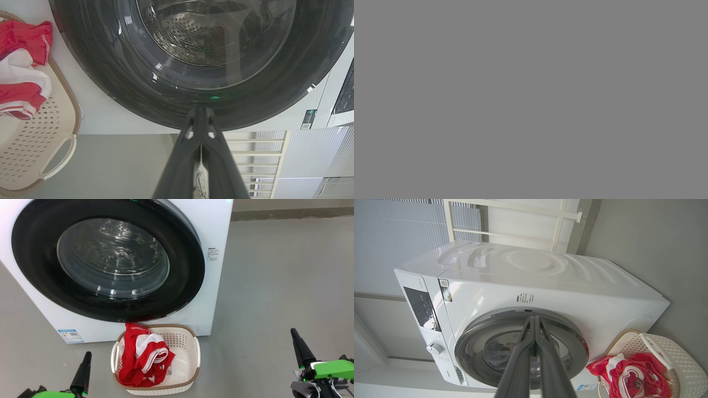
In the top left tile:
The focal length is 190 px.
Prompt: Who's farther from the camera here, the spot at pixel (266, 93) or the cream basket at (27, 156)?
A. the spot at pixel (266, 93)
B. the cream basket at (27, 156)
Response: B. the cream basket at (27, 156)

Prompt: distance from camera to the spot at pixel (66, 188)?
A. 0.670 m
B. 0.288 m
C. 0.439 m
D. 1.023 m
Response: A. 0.670 m

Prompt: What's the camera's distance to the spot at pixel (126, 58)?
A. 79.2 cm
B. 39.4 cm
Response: B. 39.4 cm

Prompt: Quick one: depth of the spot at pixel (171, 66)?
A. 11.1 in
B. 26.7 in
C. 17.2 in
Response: C. 17.2 in

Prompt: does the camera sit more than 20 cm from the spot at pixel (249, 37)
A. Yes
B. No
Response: A. Yes

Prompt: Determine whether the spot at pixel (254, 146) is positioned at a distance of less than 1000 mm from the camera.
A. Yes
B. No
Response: B. No

